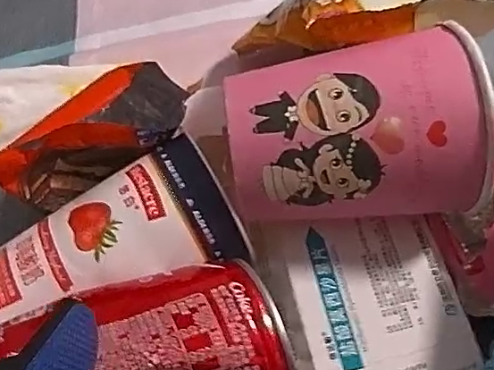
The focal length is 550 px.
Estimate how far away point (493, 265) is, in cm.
19.7
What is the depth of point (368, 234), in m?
0.212
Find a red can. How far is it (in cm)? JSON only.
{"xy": [170, 363], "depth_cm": 14.1}
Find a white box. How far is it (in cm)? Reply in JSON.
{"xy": [384, 336], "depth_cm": 18.8}
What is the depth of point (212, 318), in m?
0.151
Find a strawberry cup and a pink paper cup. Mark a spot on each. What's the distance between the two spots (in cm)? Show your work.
Strawberry cup: pixel (80, 256), depth ≈ 17.2 cm
Pink paper cup: pixel (357, 130), depth ≈ 17.1 cm
Difference in the image plane ≈ 10.2 cm
Depth difference = 17.2 − 17.1 = 0.1 cm
Total distance = √(difference in the image plane² + depth difference²) = √(10.2² + 0.1²) = 10.2 cm
